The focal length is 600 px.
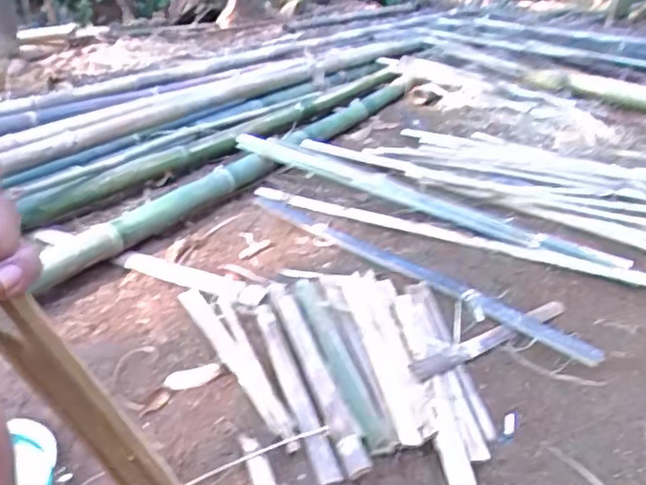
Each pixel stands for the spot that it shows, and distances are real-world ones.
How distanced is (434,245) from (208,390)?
617mm

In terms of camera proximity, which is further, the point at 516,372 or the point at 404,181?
the point at 404,181

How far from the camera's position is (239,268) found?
123.6 cm

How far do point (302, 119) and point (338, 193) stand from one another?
0.615 metres

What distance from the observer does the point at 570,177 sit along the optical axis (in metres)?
1.653

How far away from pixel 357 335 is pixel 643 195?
40.75 inches

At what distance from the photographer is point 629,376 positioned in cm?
96.5

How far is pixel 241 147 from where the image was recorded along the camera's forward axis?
1.658m

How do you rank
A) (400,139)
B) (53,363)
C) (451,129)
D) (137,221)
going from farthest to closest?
(451,129) > (400,139) > (137,221) > (53,363)

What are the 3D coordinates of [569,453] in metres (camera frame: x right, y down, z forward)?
(0.336, 0.288, 0.820)

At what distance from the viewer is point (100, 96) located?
2303mm

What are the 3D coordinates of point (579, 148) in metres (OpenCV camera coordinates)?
(0.842, -0.307, 1.972)

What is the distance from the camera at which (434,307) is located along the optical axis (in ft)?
3.555

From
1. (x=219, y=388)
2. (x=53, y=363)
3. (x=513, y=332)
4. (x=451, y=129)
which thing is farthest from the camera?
(x=451, y=129)

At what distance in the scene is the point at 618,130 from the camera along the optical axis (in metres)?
2.092

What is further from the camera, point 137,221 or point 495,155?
point 495,155

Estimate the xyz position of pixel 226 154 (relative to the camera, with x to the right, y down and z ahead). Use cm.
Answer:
(-27.4, -25.0, 171.4)

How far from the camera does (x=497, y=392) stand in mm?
918

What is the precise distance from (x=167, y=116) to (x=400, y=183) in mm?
756

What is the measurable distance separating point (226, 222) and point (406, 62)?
141.1cm

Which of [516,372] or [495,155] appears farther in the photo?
[495,155]

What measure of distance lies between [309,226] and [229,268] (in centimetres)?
24.2

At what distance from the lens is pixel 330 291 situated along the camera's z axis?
43.81 inches
